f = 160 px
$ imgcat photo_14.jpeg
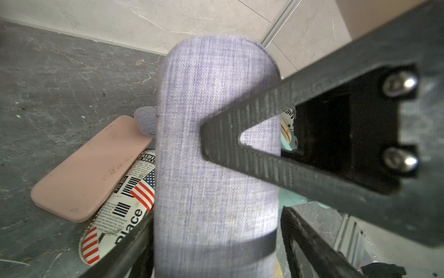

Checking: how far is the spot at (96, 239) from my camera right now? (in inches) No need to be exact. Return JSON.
{"estimate_in": 7}
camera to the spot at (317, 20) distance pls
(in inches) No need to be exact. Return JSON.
{"estimate_in": 23}
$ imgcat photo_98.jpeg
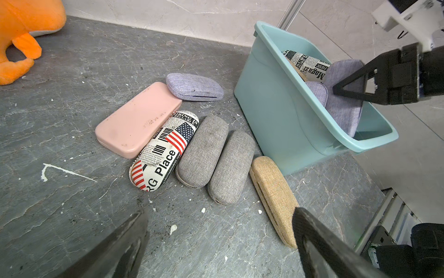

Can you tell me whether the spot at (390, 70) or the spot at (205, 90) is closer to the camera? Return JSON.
{"estimate": "spot at (390, 70)"}
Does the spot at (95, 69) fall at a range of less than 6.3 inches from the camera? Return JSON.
{"estimate": false}
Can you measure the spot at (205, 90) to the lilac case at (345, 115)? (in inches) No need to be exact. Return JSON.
{"estimate_in": 11}
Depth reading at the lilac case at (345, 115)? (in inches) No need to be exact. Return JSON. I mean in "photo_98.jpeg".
{"estimate_in": 10}
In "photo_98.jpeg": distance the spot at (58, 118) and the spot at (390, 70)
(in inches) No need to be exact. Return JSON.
{"estimate_in": 19}
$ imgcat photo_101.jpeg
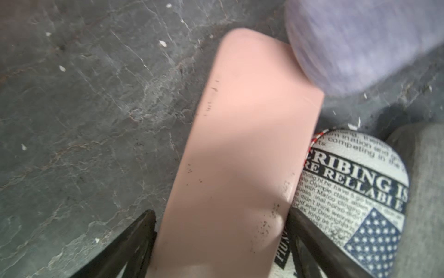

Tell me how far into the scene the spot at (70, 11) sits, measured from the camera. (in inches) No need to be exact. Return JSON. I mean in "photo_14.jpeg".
{"estimate_in": 14}
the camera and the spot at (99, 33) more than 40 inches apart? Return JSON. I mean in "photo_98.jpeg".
{"estimate": false}
